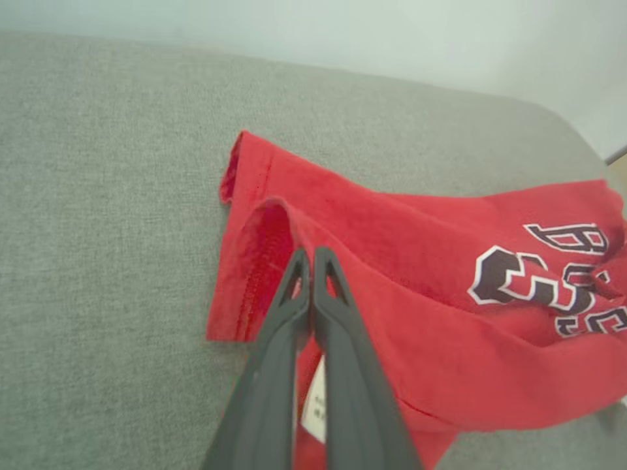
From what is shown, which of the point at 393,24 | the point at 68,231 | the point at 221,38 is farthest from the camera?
the point at 393,24

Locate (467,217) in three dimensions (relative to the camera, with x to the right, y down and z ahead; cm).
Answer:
(11.4, -1.3, 23.6)

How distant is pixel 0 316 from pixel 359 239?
0.560ft

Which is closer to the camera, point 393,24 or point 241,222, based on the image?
point 241,222

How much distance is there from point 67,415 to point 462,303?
0.656 feet

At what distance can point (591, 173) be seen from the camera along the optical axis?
425 mm

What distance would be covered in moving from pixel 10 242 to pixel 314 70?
0.874ft

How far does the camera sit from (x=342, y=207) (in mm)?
186

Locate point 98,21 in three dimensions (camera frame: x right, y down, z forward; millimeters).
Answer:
(-246, -245, 355)

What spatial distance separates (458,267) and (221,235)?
0.447ft

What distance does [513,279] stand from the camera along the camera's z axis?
18.5 cm

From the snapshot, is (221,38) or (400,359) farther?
(221,38)

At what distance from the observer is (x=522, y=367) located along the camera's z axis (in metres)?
0.16

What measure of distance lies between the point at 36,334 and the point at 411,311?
6.51 inches

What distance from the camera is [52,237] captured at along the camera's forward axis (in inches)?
5.54

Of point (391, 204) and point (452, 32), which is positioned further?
point (452, 32)

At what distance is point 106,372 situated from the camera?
0.12 metres

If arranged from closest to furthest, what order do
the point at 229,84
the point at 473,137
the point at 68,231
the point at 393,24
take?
1. the point at 68,231
2. the point at 229,84
3. the point at 473,137
4. the point at 393,24

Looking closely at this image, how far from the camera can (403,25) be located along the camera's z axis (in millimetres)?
476

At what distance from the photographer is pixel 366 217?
0.613 feet

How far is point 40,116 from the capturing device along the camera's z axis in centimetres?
16.9

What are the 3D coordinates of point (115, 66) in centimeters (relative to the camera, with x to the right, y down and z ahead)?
(-13.3, -11.4, 21.1)

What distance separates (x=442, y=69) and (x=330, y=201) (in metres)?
0.52
